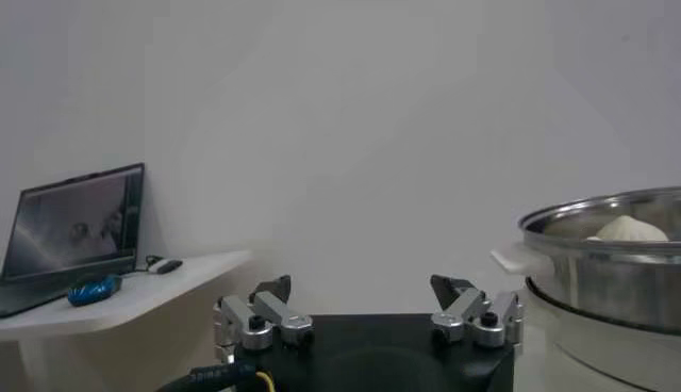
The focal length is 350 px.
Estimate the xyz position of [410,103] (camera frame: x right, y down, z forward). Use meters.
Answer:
(0.125, -0.180, 0.659)

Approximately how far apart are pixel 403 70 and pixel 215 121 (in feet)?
1.321

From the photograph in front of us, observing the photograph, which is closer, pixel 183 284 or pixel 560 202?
pixel 183 284

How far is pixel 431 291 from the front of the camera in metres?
0.677

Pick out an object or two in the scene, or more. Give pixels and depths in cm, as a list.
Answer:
- laptop [72,224]: 77.7 cm

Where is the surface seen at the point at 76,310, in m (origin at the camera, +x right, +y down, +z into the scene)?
(-0.345, 0.143, 0.445)

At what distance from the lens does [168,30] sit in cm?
74.9

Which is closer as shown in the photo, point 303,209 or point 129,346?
point 303,209

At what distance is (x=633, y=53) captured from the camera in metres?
0.582

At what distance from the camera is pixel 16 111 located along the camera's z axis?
0.844 meters

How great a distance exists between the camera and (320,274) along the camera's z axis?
0.718m

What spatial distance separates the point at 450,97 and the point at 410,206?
214 mm

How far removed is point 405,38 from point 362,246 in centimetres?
40.4

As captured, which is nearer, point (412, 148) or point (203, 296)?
point (412, 148)

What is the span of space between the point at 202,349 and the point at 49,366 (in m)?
0.460

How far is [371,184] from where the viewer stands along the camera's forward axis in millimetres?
683

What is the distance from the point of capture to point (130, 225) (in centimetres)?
74.1

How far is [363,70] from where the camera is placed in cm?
67.2
